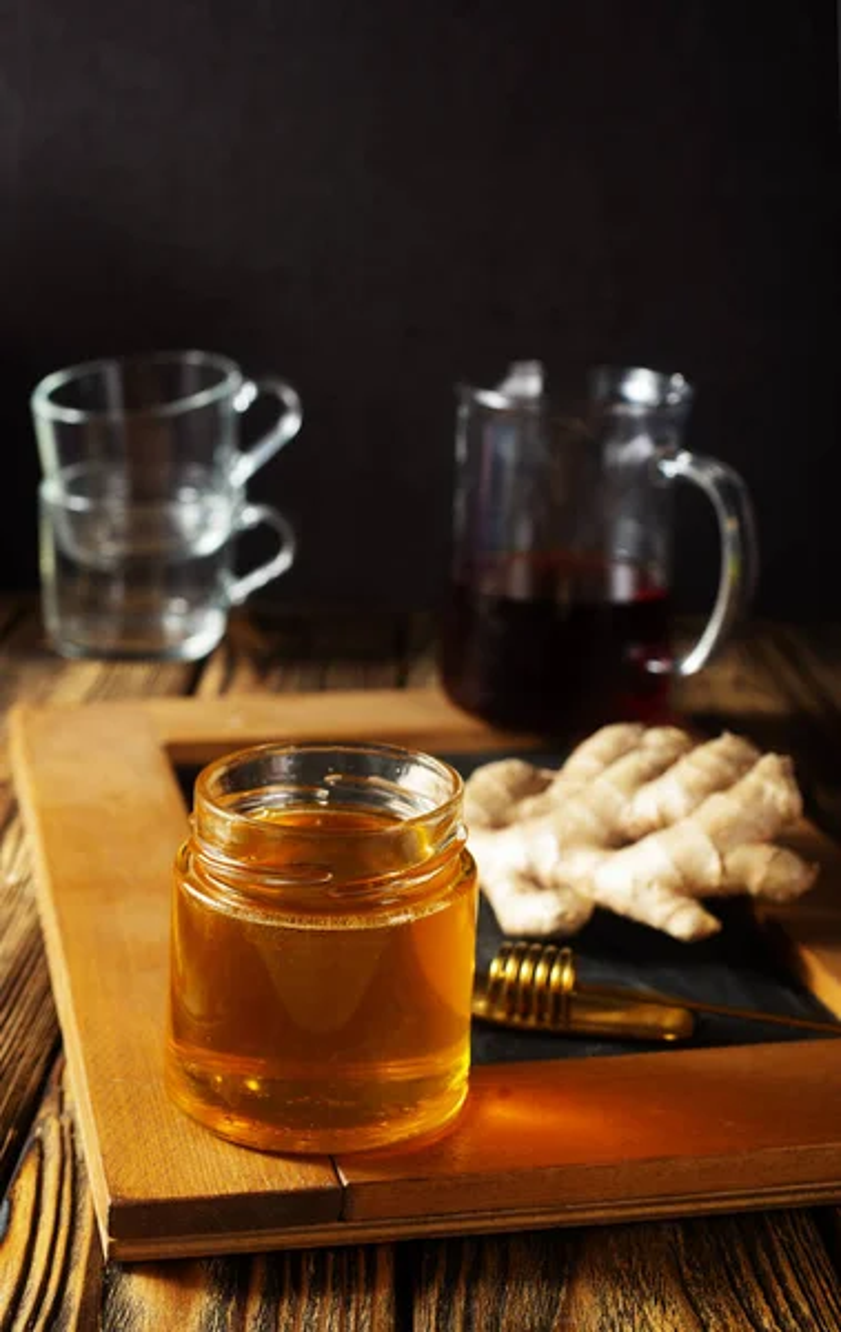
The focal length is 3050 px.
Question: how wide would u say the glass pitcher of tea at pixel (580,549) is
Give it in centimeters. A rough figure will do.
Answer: Approx. 12 cm

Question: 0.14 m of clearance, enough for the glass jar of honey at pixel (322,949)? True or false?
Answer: True

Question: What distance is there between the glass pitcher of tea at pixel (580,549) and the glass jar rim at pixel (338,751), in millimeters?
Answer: Approx. 287 mm

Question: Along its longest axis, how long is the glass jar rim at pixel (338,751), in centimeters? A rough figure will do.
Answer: Approx. 6 cm

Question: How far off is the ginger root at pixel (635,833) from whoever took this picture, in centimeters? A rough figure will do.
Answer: Approx. 88 cm

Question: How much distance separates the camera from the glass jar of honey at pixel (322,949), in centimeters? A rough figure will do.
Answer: Approx. 71 cm

